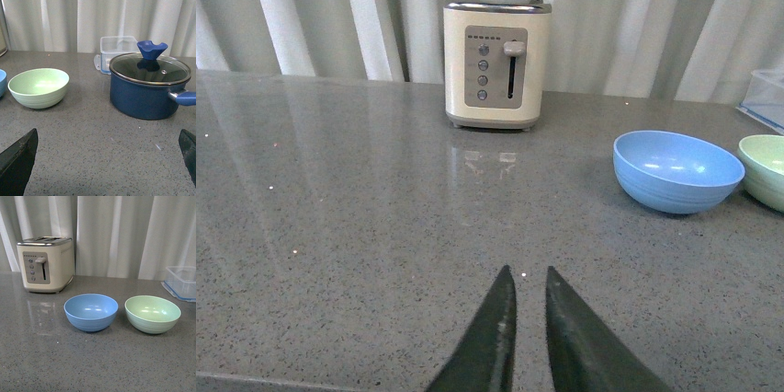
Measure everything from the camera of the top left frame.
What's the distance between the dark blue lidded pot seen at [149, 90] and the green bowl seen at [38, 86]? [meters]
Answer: 0.275 meters
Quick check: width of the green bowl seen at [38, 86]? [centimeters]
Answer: 12.2 centimeters
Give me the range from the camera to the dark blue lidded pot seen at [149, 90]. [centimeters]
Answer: 30.9 centimeters
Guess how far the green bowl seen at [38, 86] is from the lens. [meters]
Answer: 0.442 meters
